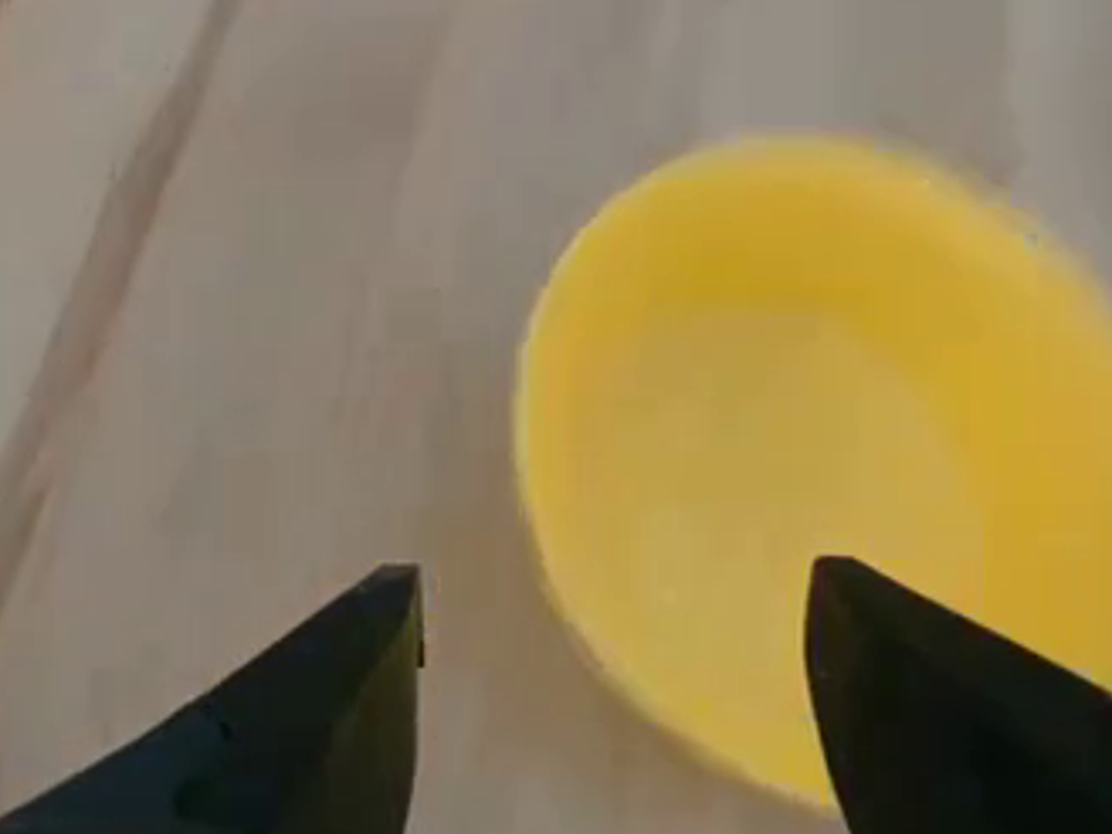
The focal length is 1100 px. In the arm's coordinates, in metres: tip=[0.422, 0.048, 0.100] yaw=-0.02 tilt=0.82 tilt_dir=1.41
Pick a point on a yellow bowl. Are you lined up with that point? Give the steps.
Yellow bowl: at (828, 371)
Going straight down, the gripper lands at: (472, 754)
Offset right in the image ≈ 0.074 m
Offset up in the image ≈ 0.081 m
Image right, in the arm's axes = (cos(yaw), sin(yaw)) = (cos(-0.02), sin(-0.02)) = (1.000, -0.020)
Image up, in the arm's axes = (-sin(yaw), cos(yaw)) = (0.020, 1.000)
Move = offset right × image right + offset up × image up = 0.074 × (1.000, -0.020) + 0.081 × (0.020, 1.000) = (0.076, 0.080) m
Goal = tip + move = (0.422, 0.048) + (0.076, 0.080) = (0.498, 0.128) m
Distance to move = √(0.076² + 0.080²) = 0.110 m
Lined up (within 0.02 m)? 0.110 ≥ 0.02, so no
